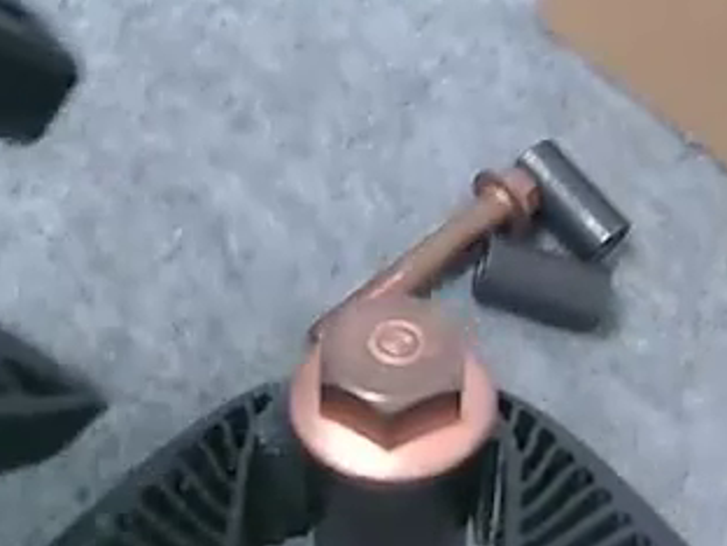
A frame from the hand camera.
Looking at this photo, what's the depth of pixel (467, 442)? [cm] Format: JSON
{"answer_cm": 11.2}
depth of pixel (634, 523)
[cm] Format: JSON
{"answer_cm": 9.9}
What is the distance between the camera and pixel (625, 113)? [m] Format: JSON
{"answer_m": 0.329}
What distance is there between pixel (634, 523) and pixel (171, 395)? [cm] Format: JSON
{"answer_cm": 17.1}
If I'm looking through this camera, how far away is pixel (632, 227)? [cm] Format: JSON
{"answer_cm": 30.5}
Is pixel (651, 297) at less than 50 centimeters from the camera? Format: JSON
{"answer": true}
